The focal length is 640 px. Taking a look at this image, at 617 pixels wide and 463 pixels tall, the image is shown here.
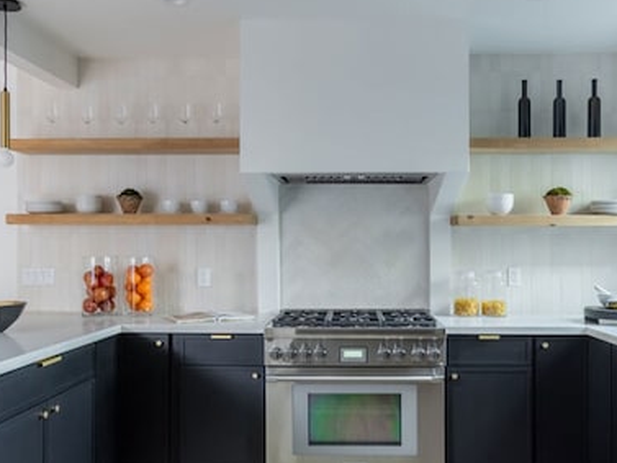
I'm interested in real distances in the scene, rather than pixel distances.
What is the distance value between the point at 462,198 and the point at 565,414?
1.36 m

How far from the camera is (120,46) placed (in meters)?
3.78

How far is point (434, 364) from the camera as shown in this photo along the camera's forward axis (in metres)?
3.14

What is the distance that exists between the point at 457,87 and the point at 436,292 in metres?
1.19

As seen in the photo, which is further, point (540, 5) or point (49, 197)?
point (49, 197)

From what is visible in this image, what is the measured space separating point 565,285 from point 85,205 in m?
2.88

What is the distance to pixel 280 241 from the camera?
390cm

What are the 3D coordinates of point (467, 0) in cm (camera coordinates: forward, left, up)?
(302, -75, 109)

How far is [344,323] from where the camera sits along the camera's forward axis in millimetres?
3281

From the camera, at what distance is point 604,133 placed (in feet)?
12.3

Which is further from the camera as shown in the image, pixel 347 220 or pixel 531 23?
pixel 347 220

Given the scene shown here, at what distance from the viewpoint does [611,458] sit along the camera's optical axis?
9.59ft

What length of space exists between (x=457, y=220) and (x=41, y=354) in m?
2.22

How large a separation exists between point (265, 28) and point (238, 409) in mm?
1934

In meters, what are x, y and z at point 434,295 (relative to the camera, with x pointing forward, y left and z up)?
(3.76, -0.75, -0.38)

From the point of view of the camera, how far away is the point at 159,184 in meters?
4.00

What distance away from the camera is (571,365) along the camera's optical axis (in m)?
3.14

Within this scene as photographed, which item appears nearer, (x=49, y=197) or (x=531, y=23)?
(x=531, y=23)

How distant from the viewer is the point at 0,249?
4041mm

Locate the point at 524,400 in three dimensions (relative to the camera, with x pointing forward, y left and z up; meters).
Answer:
(3.14, -1.08, -0.84)

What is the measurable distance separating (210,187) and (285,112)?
2.86ft
